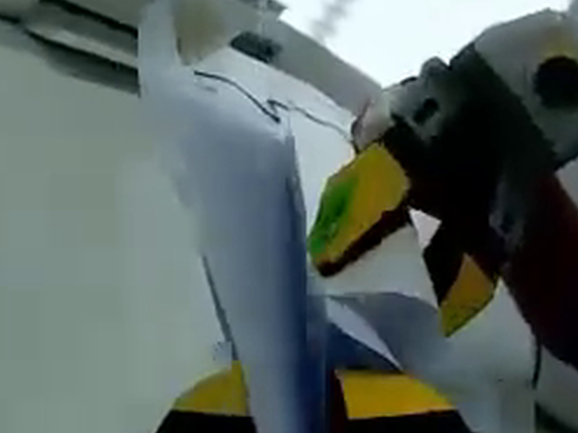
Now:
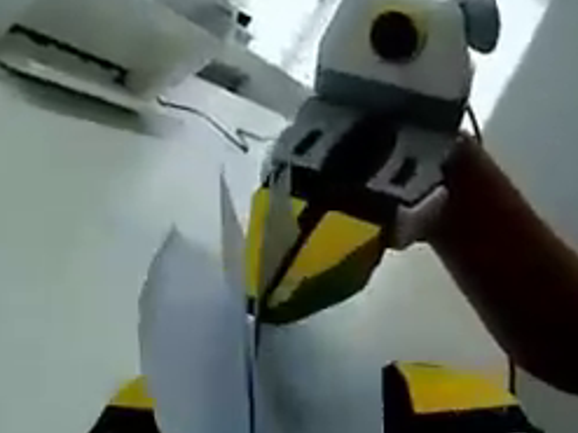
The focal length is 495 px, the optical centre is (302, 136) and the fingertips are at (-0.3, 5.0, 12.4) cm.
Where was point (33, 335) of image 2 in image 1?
[67, 308]
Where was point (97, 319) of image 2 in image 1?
[131, 290]
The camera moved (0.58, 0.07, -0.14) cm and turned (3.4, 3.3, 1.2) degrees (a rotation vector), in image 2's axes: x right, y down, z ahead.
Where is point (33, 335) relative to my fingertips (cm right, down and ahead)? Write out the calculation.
Same point in image 1: (67, 308)
Lens distortion: too large to triangulate
Depth by eye ≈ 17.8 cm
Right of the camera ≈ -11.6 cm
Down from the camera ≈ 8.6 cm
From the fingertips = (right, down, depth) - fingertips = (-11.6, 8.6, 17.8) - (-0.3, 5.0, 12.4) = (-11.3, 3.6, 5.4) cm
Between the fingers? no
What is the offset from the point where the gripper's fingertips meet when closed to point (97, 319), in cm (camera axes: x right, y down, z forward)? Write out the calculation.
Same point in image 1: (131, 290)
Lens distortion: too large to triangulate
Depth by eye ≈ 21.9 cm
Right of the camera ≈ -10.3 cm
Down from the camera ≈ 9.1 cm
From the fingertips = (right, down, depth) - fingertips = (-10.3, 9.1, 21.9) - (-0.3, 5.0, 12.4) = (-10.0, 4.1, 9.5) cm
Between the fingers? no
